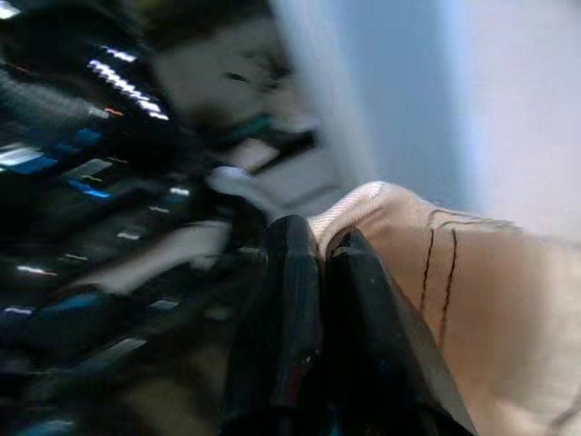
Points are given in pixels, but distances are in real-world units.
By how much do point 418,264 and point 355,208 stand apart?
22 mm

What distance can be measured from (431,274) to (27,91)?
72.9 cm

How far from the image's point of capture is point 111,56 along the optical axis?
0.63 meters

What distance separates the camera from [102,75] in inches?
24.91

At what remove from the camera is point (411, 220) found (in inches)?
3.82

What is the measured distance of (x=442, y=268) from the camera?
0.09m

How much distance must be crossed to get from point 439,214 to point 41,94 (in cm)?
71.4

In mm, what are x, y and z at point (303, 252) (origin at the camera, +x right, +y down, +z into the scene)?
(3, 8, 72)

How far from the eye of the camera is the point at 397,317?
0.06 metres

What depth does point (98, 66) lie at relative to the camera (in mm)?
627

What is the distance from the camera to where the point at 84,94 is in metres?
0.63

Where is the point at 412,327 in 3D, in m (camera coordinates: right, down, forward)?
(0.020, 0.019, 0.060)

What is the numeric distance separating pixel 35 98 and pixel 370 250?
72.0 centimetres

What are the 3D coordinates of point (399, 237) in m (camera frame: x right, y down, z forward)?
(0.028, 0.006, 0.095)

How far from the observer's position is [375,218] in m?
0.10

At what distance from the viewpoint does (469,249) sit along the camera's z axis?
9.3 centimetres
